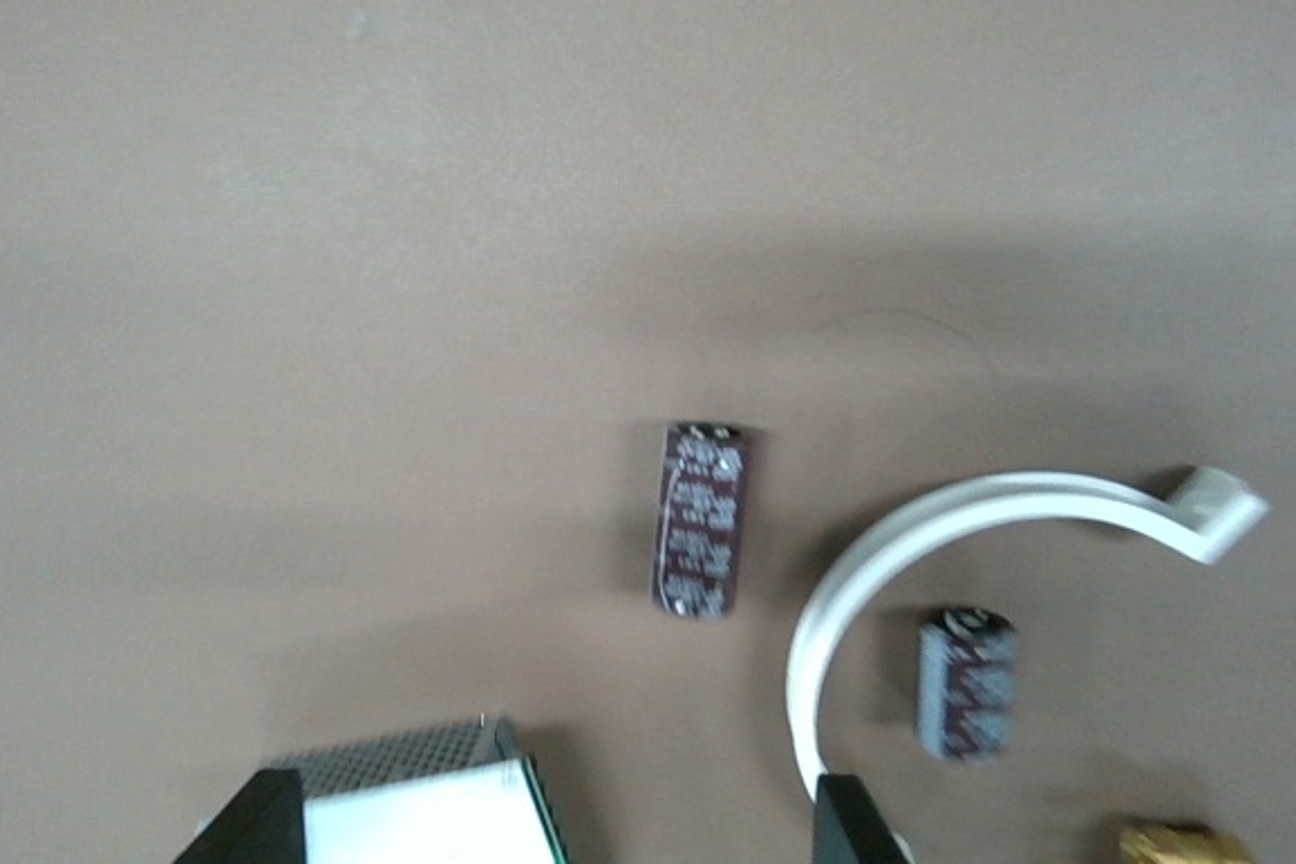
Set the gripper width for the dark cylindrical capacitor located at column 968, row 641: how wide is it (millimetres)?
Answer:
roughly 29 millimetres
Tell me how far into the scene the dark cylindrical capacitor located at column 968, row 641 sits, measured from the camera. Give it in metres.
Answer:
About 0.287 metres from the camera.
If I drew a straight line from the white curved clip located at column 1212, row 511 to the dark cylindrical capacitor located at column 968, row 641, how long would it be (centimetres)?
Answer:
They're about 8.5 centimetres apart.
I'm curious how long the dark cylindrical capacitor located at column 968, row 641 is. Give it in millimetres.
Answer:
My estimate is 52 millimetres.
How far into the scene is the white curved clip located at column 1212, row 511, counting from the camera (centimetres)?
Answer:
27.1 centimetres from the camera.
